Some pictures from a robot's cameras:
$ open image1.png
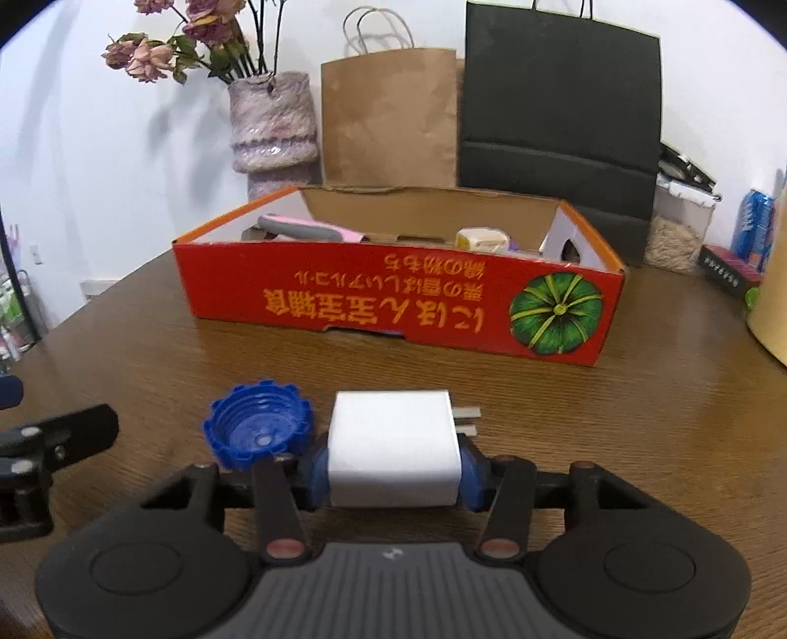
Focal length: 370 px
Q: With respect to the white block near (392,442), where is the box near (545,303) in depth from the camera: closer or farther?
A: Farther
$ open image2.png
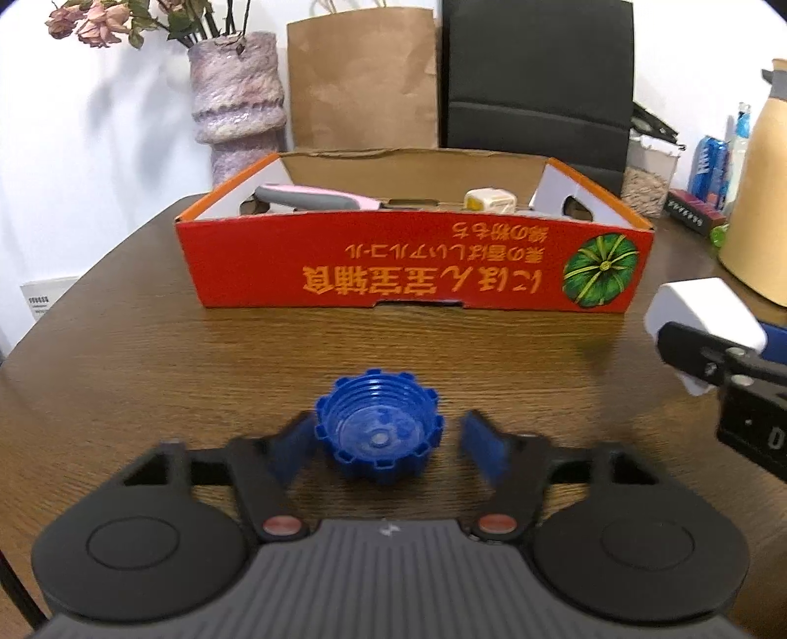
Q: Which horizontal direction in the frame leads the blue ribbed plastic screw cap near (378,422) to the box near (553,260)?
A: Right
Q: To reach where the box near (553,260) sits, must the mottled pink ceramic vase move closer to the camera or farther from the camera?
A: Closer
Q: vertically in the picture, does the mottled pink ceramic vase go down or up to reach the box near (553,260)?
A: Down
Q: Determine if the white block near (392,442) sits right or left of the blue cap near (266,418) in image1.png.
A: Right
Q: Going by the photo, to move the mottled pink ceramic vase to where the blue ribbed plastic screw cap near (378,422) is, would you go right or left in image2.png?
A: Right
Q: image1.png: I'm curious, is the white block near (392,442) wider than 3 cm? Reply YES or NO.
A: YES
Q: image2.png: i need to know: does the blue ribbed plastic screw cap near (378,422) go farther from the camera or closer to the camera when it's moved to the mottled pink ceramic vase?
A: Farther
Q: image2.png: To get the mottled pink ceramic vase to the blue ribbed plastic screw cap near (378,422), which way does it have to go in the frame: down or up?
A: Down
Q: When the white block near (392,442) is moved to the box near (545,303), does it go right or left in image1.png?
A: Right
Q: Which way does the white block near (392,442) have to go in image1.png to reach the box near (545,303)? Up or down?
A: Up
